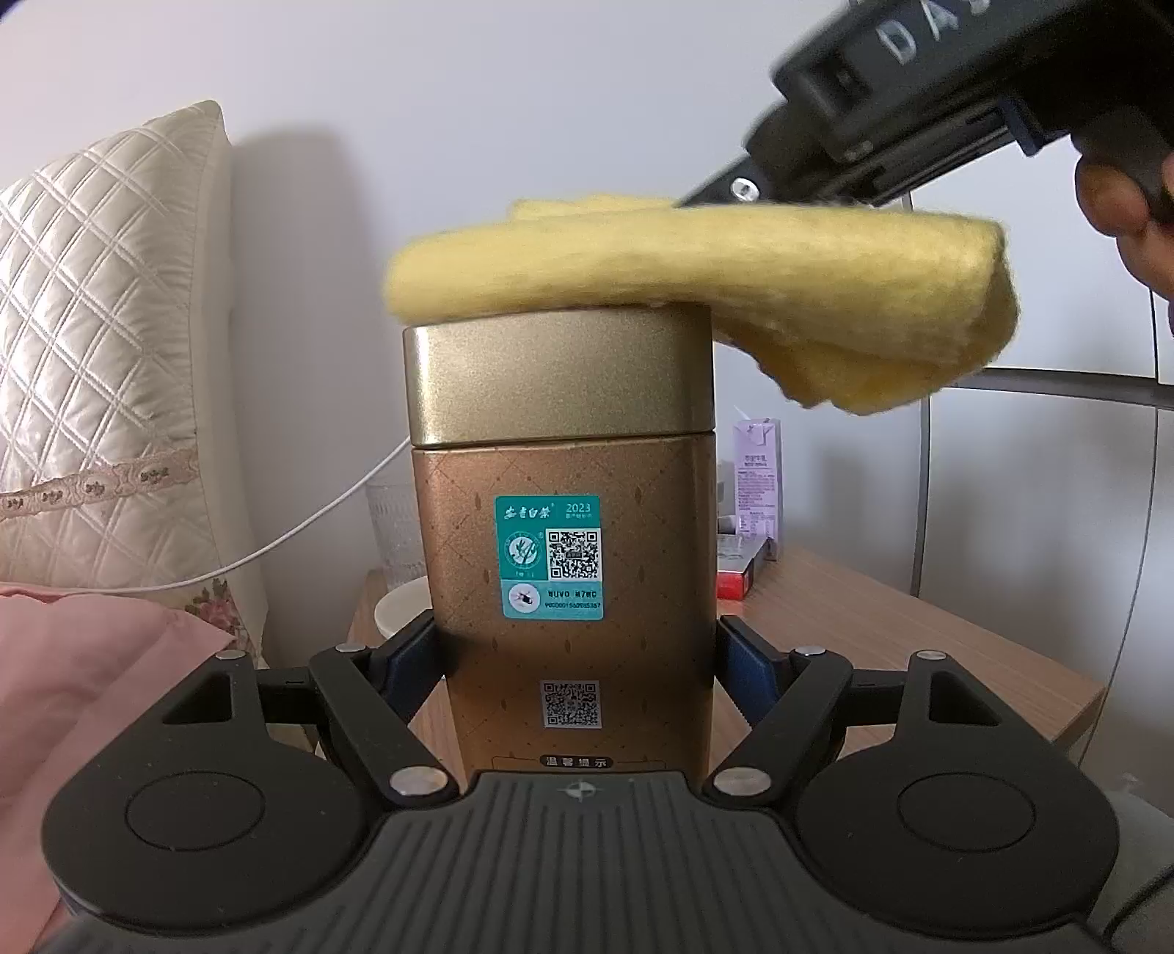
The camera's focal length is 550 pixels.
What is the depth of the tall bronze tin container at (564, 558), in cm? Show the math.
Real span ≈ 6.1 cm
Edge pixels: (425, 552), (714, 540)
Span in the image = √((714 − 425)² + (552 − 540)²) = 289 px
Distance from the camera = focal length × real span ÷ span in the image = 550 × 6.1 ÷ 289 = 11.6 cm
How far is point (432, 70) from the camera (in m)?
0.515
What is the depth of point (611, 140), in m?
0.605
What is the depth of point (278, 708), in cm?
8.2
